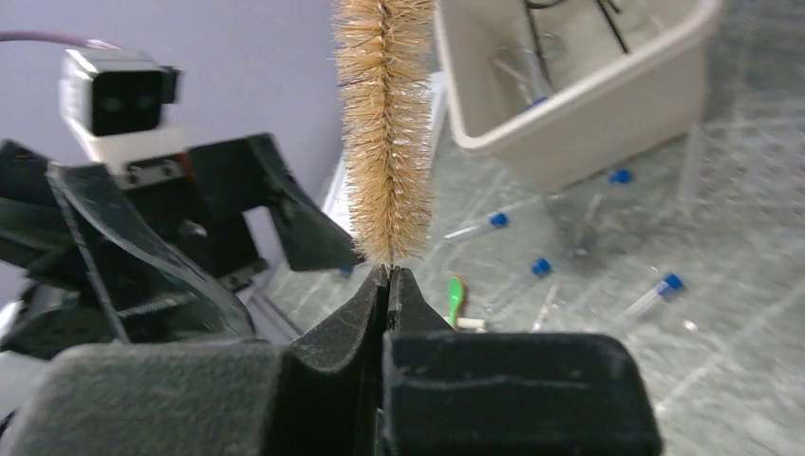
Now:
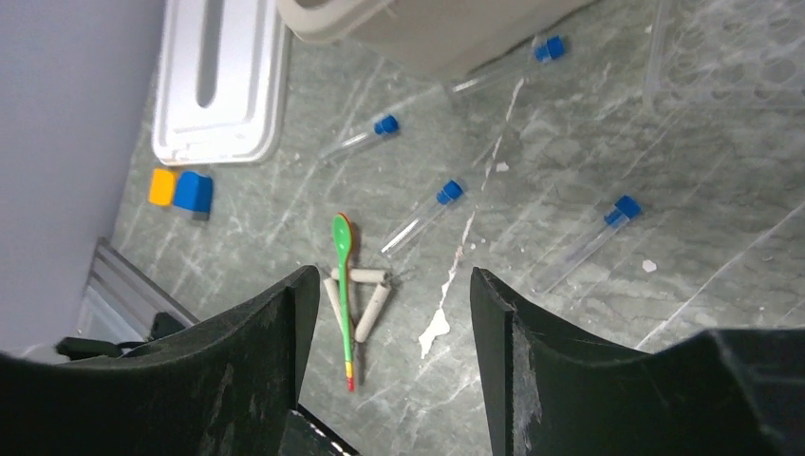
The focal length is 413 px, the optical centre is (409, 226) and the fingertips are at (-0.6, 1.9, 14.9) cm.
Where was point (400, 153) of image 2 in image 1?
[506, 239]
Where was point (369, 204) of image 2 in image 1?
[478, 273]
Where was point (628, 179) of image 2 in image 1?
[674, 263]
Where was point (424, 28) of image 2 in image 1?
[535, 155]
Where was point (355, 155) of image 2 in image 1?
[472, 238]
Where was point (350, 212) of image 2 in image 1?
[463, 277]
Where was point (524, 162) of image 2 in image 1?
[598, 249]
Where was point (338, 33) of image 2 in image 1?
[485, 152]
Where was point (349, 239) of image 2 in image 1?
[461, 295]
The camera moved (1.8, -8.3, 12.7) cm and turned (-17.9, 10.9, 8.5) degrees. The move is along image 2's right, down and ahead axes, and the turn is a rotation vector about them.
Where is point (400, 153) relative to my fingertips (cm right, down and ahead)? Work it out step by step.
In image 1: (506, 239)
Lens distortion: small
With the camera's turn undone = (506, 239) rotated by (17.9, -10.9, -8.5) degrees = (419, 99)
Parallax in y = 99 - 153 = -54 px
Pixels from centre = 99 - 226 = -127 px
Depth = (focal length * move down - pixels from centre * move ahead) / parallax = (413 * (-8.3) - (-127) * 12.7) / (-54) = (-3427.9 - (-1612.9)) / (-54) = -1815 / (-54) = 33.6 cm
Right of the camera = (x - centre x) * depth / focal length = (400 - 409) * 33.6 / 413 = -0.7 cm
Down from the camera = (y - centre y) * depth / focal length = (153 - 226) * 33.6 / 413 = -5.9 cm
Offset = (right, down, depth) - fingertips = (-0.7, -5.9, 33.6) - (-0.6, 1.9, 14.9) = (-0.1, -7.8, 18.7) cm
Between the fingers? no
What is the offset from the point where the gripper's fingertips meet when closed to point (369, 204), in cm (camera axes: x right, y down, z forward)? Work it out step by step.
In image 1: (478, 273)
Lens distortion: small
With the camera's turn undone = (478, 273) rotated by (17.9, -10.9, -8.5) degrees = (395, 138)
Parallax in y = 138 - 204 = -66 px
Pixels from centre = 138 - 226 = -88 px
Depth = (focal length * move down - pixels from centre * move ahead) / parallax = (413 * (-8.3) - (-88) * 12.7) / (-66) = (-3427.9 - (-1117.6)) / (-66) = -2310.3 / (-66) = 35.0 cm
Right of the camera = (x - centre x) * depth / focal length = (369 - 409) * 35.0 / 413 = -3.4 cm
Down from the camera = (y - centre y) * depth / focal length = (204 - 226) * 35.0 / 413 = -1.9 cm
Offset = (right, down, depth) - fingertips = (-3.4, -1.9, 35.0) - (-0.6, 1.9, 14.9) = (-2.8, -3.8, 20.1) cm
Between the fingers? no
